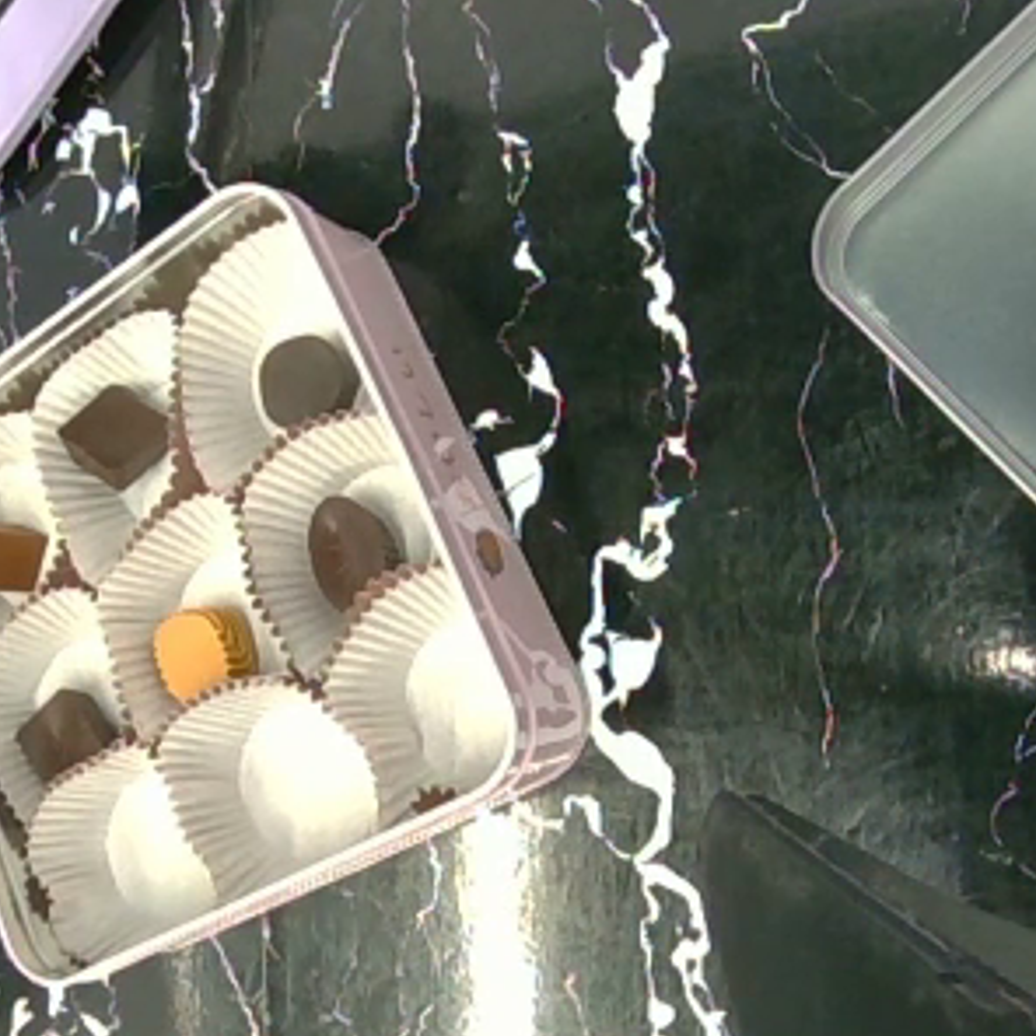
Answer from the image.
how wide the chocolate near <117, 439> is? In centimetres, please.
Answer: 2.9
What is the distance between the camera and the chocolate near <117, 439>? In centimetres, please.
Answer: 43.6
